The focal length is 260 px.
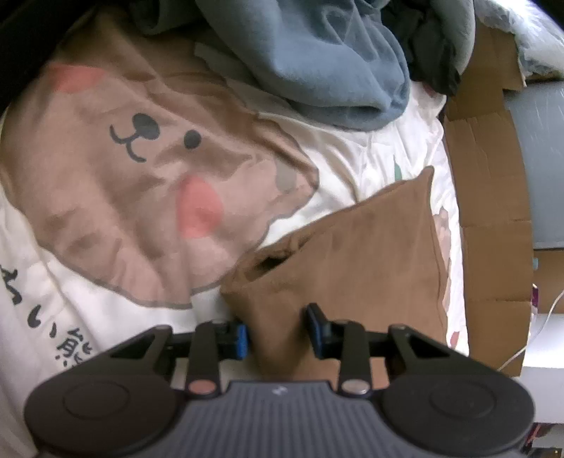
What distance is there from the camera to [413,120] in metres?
0.325

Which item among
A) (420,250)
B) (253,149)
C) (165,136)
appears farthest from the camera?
(420,250)

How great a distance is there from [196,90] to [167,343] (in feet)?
0.445

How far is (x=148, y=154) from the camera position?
0.106 m

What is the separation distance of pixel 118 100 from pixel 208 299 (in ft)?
0.379

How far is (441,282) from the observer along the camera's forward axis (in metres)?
0.327

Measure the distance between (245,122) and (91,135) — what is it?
96 millimetres

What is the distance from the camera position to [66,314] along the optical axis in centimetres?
9.1

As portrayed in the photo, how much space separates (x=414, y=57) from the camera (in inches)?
10.76

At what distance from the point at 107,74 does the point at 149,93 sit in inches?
1.08

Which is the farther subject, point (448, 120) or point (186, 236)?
point (448, 120)

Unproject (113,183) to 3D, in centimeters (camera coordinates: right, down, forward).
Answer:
(-7.5, -3.0, 10.0)

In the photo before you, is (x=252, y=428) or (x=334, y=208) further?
(x=334, y=208)

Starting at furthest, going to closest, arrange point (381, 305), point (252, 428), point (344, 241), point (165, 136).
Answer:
point (381, 305)
point (344, 241)
point (165, 136)
point (252, 428)

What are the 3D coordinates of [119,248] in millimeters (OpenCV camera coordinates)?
(-74, 0, 106)

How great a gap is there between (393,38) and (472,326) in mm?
701

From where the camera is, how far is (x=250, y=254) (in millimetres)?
156

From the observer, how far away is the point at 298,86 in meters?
0.135

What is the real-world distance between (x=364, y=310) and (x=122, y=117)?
22.0 centimetres

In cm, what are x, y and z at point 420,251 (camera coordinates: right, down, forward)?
(17.2, 0.4, 28.7)

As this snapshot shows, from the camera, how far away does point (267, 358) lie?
131mm

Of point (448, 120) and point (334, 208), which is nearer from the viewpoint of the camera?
point (334, 208)

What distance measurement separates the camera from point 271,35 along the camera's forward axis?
10.1cm
